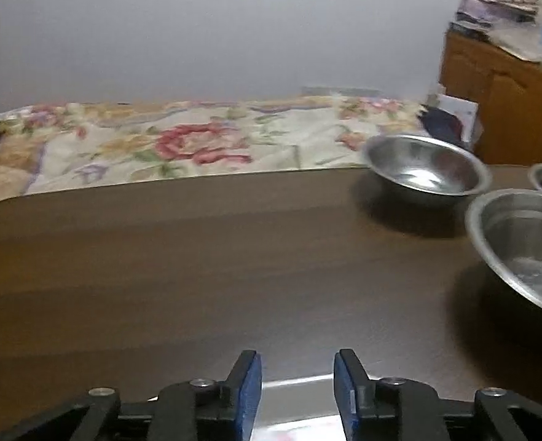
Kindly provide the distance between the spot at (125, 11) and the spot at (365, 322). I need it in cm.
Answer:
187.8 cm
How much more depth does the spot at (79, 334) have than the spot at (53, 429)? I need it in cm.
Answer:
18.2 cm
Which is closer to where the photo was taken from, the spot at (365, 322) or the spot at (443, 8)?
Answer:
the spot at (365, 322)
